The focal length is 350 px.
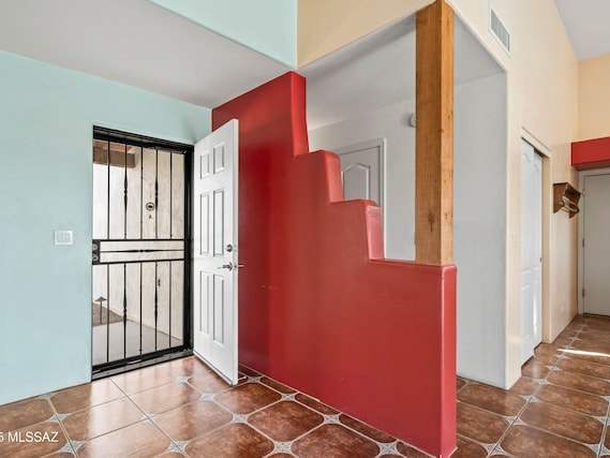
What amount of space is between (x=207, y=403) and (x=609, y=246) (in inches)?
230

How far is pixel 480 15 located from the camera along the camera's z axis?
225 centimetres

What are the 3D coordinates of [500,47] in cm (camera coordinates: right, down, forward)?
(142, -132, 251)

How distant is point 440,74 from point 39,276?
116 inches

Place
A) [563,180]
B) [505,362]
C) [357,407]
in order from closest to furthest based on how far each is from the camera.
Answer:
[357,407]
[505,362]
[563,180]

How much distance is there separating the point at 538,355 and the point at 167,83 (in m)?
4.27

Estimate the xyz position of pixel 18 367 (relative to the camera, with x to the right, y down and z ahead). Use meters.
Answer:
(-1.99, 0.96, 2.43)

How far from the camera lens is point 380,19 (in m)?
2.07

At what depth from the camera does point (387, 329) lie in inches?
79.3

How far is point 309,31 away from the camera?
8.35ft

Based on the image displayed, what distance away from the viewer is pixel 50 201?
8.44 feet

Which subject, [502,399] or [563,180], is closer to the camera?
[502,399]

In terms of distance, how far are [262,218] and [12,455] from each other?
6.81 ft

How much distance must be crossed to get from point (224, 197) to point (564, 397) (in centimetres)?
294

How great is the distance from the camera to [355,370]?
220 cm

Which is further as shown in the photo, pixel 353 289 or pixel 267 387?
pixel 267 387

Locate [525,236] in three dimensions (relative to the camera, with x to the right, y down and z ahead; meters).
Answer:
(2.11, 0.07, 3.30)

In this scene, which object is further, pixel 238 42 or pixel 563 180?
pixel 563 180

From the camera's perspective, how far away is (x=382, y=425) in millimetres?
2057

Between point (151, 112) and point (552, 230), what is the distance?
4377 millimetres

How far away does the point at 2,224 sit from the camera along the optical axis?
93.8 inches

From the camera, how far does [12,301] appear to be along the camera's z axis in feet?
7.93

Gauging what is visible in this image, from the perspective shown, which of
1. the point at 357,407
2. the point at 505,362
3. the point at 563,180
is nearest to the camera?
the point at 357,407
